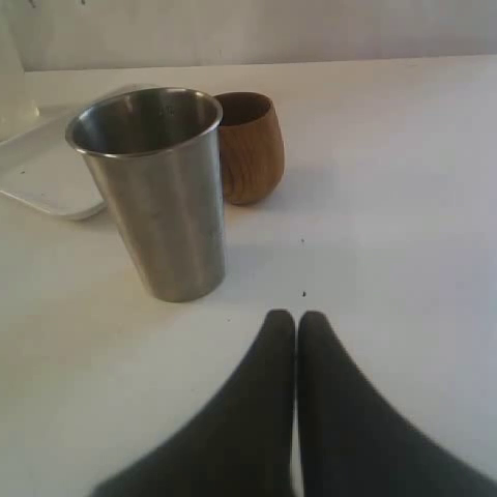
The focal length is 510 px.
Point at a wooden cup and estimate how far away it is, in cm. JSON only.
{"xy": [251, 145], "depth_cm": 39.2}
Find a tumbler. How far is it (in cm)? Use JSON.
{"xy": [155, 197], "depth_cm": 27.7}
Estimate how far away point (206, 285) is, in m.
0.345
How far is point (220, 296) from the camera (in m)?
0.348
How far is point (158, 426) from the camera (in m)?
0.271
